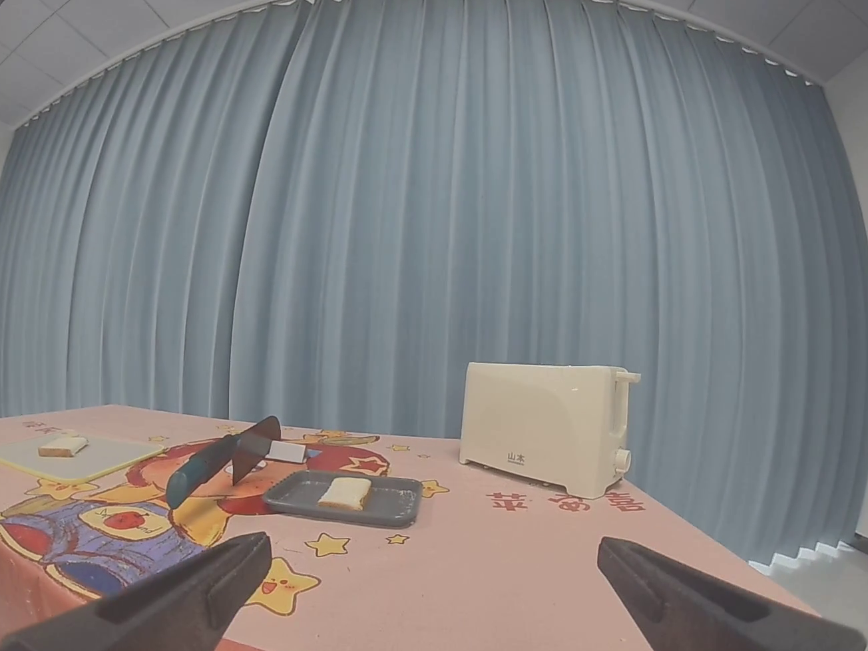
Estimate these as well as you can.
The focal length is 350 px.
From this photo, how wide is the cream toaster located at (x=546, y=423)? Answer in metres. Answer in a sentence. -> To fit around the cream toaster located at (x=546, y=423), the fingers should spread 0.148 m.
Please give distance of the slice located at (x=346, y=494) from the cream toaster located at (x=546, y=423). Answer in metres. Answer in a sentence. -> A string stretched from the slice located at (x=346, y=494) to the cream toaster located at (x=546, y=423) would measure 0.252 m.
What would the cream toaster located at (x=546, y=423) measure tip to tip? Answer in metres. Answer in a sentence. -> Taking its longest dimension, the cream toaster located at (x=546, y=423) measures about 0.232 m.
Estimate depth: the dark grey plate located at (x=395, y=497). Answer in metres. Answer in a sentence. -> Looking through the camera, the dark grey plate located at (x=395, y=497) is about 0.371 m away.
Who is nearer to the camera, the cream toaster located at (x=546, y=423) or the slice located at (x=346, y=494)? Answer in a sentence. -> Comparing how far the cream toaster located at (x=546, y=423) and the slice located at (x=346, y=494) are from the camera, the nearer is the slice.
